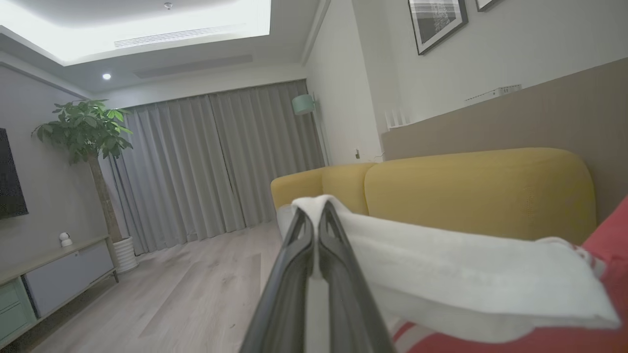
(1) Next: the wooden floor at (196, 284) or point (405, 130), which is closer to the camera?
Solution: Point (405, 130).
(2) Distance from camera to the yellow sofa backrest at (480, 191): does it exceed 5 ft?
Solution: No.
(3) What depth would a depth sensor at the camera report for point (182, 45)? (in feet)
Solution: 8.7 ft.
